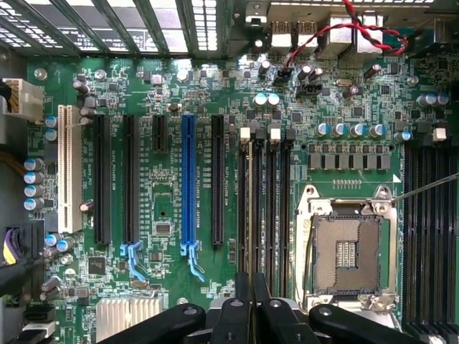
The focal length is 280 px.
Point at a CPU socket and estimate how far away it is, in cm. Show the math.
Position in the image: (349, 247)
Edges: (295, 247), (397, 247)
Size in pixels = 397 - 295 = 102 px
Physical size ~ 7.8 cm
Depth = focal length * physical size / size in pixels = 280 * 7.8 / 102 = 21.4 cm
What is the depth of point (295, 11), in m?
0.177
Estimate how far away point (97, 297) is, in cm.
20.4
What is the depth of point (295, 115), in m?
0.207
